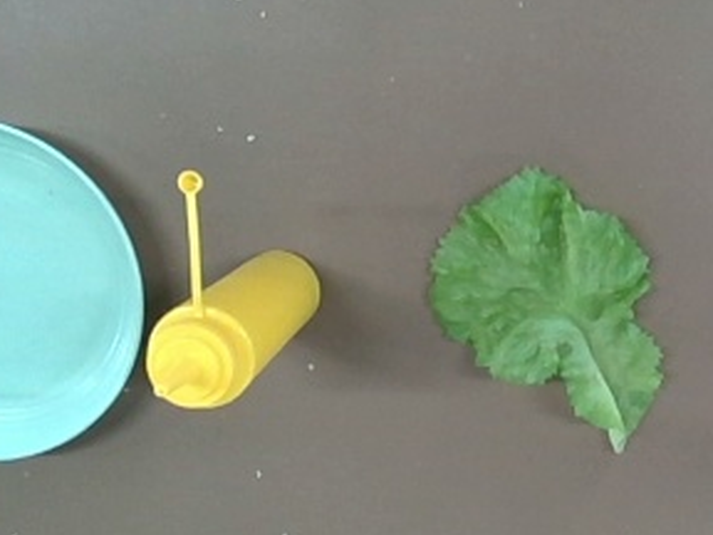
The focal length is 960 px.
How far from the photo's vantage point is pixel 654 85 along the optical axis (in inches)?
20.21

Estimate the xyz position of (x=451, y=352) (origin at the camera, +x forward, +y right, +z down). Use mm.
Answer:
(564, 57, 50)

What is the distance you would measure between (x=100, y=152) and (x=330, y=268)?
14.6 cm

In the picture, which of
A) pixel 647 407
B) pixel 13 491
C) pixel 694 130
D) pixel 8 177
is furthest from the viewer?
pixel 13 491

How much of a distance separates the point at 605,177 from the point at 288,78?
0.610ft

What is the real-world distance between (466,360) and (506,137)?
0.132 metres

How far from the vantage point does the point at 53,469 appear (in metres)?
0.623

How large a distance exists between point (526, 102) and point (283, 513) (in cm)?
28.9

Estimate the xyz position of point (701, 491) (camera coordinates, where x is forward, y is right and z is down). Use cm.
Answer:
(55.1, 20.7, 13.5)

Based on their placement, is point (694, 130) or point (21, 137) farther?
point (21, 137)

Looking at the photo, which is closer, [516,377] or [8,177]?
[516,377]

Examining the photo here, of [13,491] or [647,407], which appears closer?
[647,407]

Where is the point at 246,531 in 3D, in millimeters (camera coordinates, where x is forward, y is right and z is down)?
(608, -65, 162)

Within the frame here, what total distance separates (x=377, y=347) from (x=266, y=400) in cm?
7.5

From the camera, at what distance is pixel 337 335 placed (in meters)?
0.574

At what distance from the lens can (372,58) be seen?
53.9 cm

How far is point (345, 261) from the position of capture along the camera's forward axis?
1.853ft

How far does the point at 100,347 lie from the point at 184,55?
0.575 feet

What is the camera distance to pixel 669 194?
20.58 inches

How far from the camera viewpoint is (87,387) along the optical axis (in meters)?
0.591

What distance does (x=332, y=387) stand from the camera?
0.581 meters

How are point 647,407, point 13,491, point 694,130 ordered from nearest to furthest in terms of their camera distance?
point 694,130 < point 647,407 < point 13,491

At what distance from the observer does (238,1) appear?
547 mm
